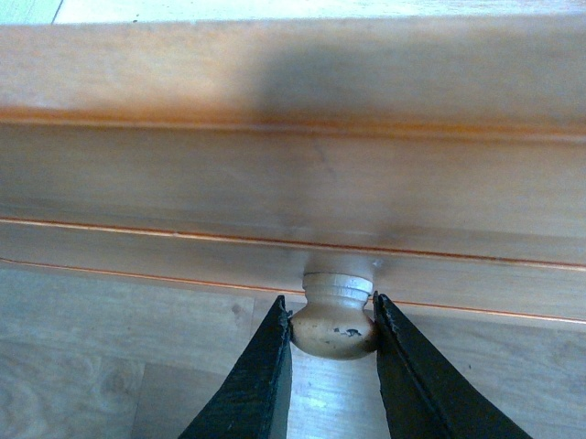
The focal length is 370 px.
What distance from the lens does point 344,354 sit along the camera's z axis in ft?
0.28

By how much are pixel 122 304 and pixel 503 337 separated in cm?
44.9

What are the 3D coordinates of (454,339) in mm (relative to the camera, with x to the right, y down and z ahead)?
(175, 126, 394)

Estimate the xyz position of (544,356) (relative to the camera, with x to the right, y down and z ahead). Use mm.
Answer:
(261, 138, 376)

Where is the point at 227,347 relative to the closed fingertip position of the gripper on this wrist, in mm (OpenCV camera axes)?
(-85, 122, 325)

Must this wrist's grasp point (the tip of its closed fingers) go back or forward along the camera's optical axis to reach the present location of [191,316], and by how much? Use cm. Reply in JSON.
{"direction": "forward", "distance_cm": 34.3}

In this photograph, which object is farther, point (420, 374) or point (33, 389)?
point (33, 389)

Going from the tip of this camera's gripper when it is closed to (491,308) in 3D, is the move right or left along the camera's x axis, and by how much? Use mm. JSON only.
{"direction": "right", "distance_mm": 53}

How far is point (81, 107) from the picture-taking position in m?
0.05

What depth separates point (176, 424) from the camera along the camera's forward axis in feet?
1.32

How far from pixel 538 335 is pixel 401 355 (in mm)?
401

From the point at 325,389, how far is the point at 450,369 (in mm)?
358

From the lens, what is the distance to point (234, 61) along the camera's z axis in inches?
1.90

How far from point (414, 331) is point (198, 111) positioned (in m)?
0.07

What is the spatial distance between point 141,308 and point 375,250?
0.44 metres

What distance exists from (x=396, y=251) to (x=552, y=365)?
0.41 meters

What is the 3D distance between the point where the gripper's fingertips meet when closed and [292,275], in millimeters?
12

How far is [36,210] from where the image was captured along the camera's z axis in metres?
0.07

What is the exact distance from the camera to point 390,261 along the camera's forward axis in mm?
84

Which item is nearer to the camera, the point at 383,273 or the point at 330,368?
the point at 383,273

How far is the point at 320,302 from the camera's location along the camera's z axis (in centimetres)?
8.9

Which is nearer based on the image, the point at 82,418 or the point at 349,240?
the point at 349,240

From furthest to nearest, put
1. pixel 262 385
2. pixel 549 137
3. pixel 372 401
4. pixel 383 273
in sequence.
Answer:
pixel 372 401, pixel 383 273, pixel 262 385, pixel 549 137

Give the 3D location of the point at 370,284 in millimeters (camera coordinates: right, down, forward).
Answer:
(20, 16, 95)

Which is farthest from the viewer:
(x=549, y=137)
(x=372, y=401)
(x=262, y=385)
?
(x=372, y=401)

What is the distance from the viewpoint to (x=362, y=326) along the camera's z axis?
0.282 ft

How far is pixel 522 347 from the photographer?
15.04 inches
